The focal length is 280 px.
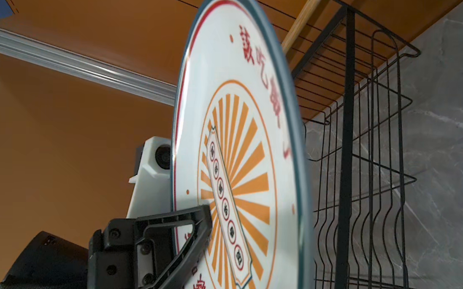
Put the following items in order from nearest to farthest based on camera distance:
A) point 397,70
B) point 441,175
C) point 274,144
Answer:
1. point 274,144
2. point 441,175
3. point 397,70

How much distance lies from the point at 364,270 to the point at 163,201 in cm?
36.8

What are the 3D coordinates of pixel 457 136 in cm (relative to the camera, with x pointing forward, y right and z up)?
(33.5, 29.8, 1.1)

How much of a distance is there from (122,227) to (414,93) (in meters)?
0.456

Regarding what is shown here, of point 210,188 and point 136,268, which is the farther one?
point 136,268

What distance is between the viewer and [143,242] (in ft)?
0.701

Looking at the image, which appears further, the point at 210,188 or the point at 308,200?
the point at 210,188

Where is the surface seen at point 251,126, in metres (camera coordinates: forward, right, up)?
(0.125, 0.010, 0.007)

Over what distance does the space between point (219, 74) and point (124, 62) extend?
0.720 metres

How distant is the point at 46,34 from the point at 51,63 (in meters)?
0.074

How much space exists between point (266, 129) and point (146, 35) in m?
0.654

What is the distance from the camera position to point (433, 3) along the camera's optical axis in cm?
42.6

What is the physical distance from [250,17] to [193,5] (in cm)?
51.1

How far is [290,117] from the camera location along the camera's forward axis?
85 millimetres

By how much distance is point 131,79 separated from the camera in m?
0.859

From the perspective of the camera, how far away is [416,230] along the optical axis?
360mm

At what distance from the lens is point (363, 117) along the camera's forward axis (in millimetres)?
562

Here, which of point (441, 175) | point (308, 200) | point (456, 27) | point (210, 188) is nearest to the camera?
point (308, 200)

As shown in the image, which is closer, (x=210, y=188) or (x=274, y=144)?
(x=274, y=144)

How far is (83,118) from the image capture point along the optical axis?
0.826 m

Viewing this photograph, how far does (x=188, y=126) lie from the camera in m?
0.223

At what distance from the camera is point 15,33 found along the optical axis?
80.6 centimetres

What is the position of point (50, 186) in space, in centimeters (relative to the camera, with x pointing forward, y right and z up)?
(76.2, -43.1, -10.0)
